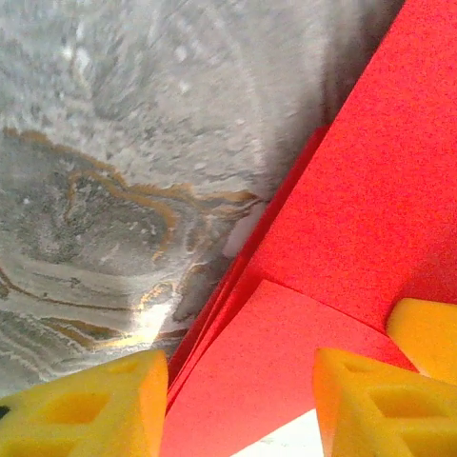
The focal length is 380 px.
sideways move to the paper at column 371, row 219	4.4 cm to the right
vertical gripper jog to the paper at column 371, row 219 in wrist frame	2.1 cm up
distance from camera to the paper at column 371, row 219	12.4 cm
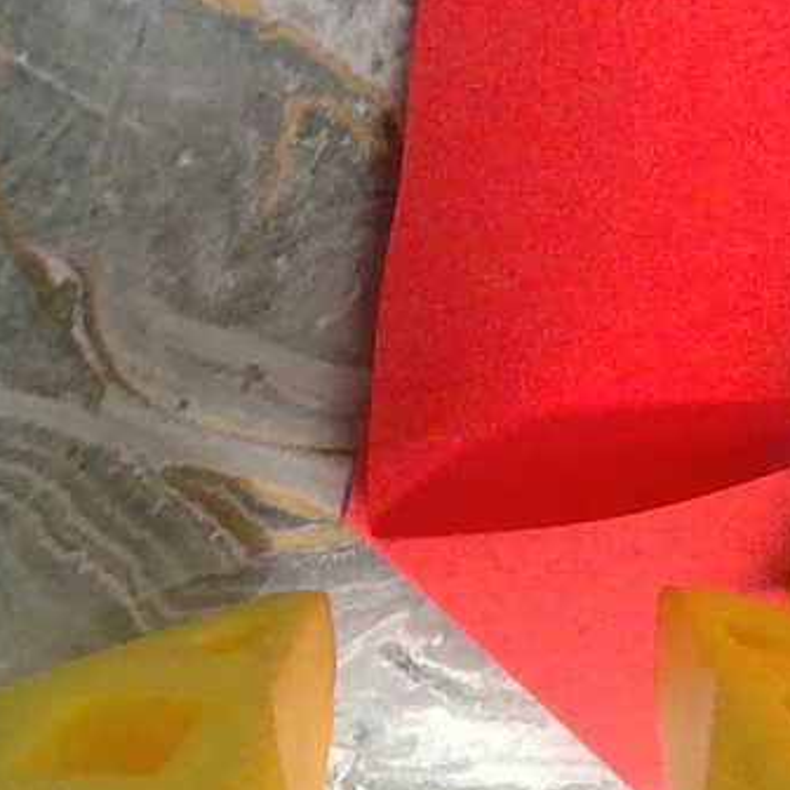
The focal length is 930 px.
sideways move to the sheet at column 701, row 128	2.6 cm to the right
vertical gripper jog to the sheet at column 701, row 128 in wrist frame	4.1 cm up
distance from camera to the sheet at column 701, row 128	11.3 cm
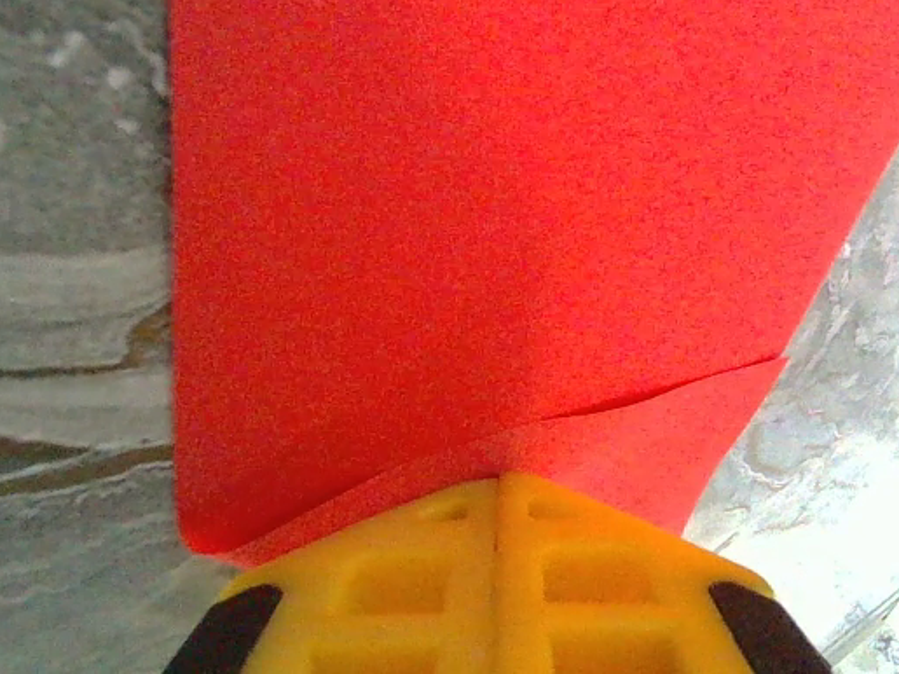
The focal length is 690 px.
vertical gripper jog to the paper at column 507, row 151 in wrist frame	5.3 cm up
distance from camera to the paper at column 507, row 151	6.4 cm
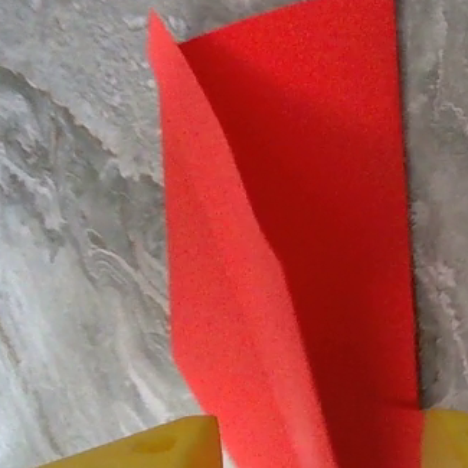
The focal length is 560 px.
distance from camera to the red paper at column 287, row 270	14.8 cm
